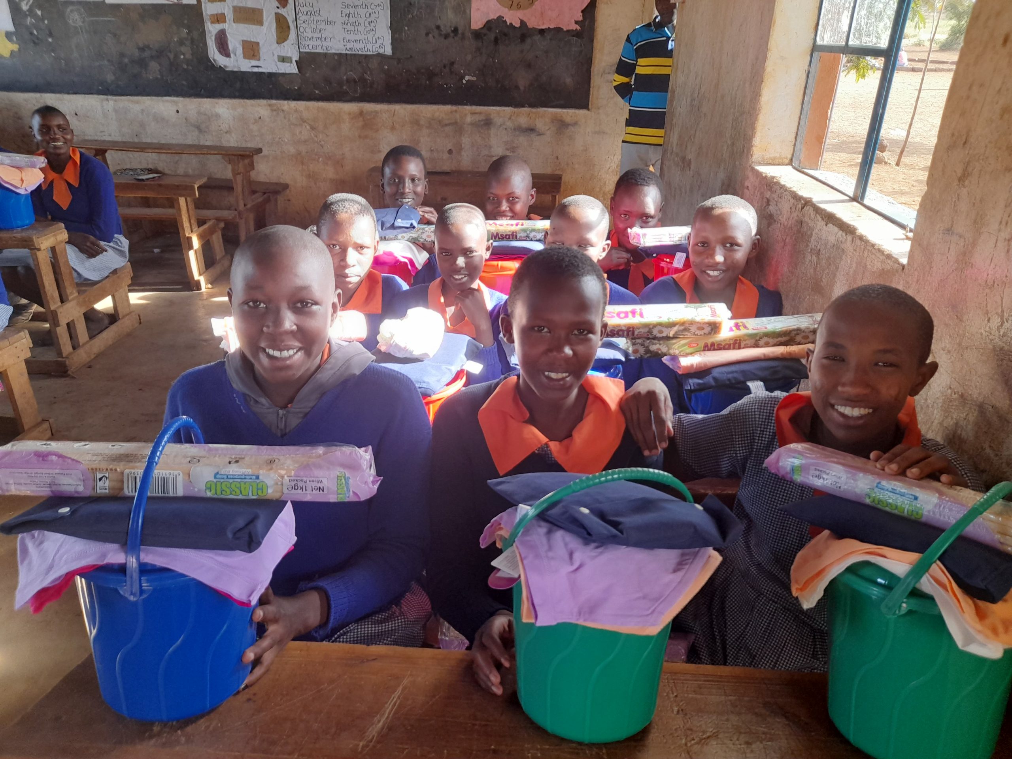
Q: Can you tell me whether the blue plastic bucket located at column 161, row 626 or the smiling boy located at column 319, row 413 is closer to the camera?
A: the blue plastic bucket
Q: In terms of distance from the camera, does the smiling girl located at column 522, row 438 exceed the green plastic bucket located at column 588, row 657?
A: yes
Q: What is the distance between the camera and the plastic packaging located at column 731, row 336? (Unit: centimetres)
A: about 165 cm
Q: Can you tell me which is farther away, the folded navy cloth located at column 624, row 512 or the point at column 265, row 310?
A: the point at column 265, row 310
